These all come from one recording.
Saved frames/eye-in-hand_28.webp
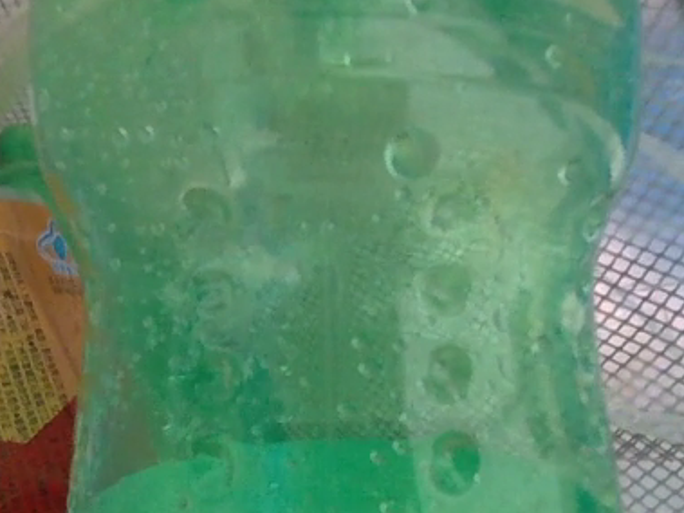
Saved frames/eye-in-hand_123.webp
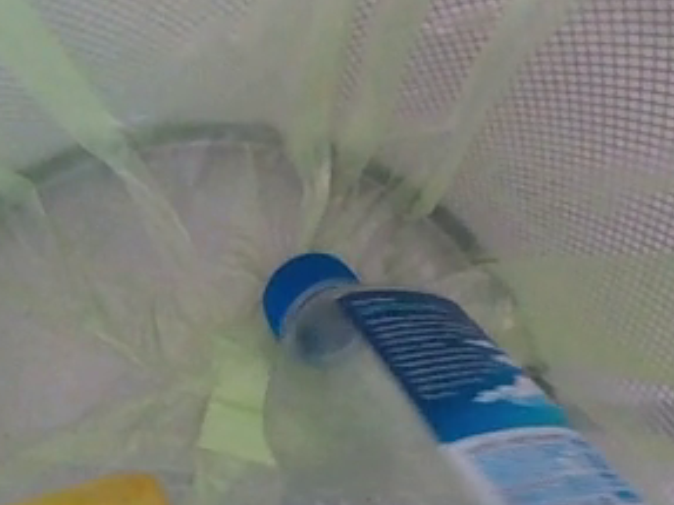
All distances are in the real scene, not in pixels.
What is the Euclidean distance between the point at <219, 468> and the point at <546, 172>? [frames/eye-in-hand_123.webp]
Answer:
5.6 in
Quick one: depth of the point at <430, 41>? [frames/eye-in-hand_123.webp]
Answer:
7.8 in
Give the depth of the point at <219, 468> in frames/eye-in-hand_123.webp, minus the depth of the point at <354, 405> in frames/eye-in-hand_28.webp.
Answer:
9.4 in
